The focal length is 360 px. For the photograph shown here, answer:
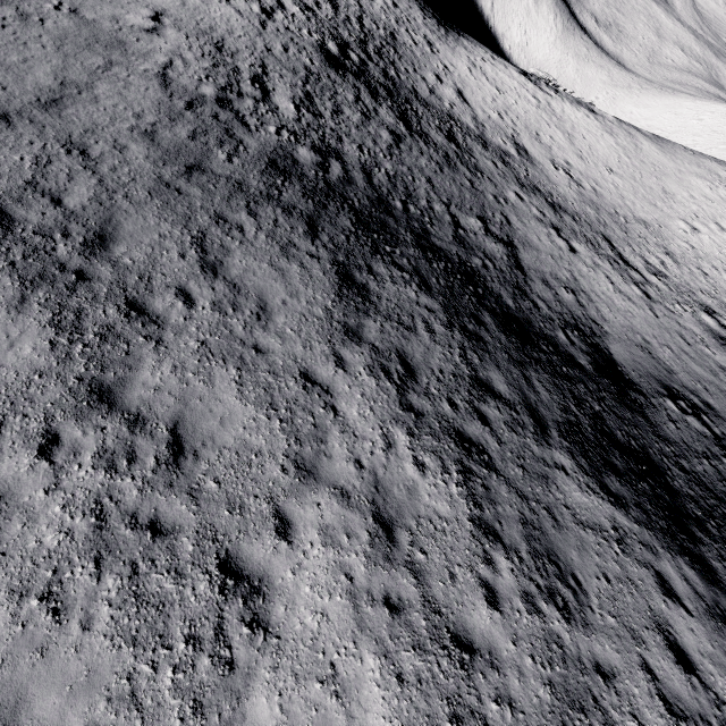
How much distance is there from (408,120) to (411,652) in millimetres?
24287

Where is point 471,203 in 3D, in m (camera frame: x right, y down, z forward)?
(5.52, -8.12, 18.50)

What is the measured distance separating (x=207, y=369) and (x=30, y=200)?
19.9 feet

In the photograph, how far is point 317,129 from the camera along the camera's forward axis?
1605 cm

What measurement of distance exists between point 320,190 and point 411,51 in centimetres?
2170

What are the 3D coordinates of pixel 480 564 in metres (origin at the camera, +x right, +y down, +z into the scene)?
(2.33, 4.00, 7.21)

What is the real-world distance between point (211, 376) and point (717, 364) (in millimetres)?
21906

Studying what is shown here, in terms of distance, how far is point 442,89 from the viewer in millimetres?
26031

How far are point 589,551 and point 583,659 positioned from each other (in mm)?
2167

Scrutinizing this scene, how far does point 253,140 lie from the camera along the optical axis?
13.7 meters

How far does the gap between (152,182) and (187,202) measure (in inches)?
43.5

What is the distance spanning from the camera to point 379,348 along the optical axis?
10039 millimetres

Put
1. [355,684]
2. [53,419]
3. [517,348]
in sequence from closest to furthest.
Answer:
[355,684], [53,419], [517,348]

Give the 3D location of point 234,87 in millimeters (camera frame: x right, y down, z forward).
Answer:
(-5381, -11497, 15172)

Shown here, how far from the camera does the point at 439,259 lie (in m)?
14.1

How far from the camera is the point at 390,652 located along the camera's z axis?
586 centimetres

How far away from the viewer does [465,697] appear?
19.0 feet

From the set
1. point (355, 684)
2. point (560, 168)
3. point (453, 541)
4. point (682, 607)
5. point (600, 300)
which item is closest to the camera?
point (355, 684)

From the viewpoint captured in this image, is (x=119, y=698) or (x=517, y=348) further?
(x=517, y=348)

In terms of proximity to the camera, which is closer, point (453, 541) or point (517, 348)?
point (453, 541)

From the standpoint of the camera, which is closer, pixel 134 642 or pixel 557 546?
pixel 134 642

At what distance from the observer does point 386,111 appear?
2038 centimetres

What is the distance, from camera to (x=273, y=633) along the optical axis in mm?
5621
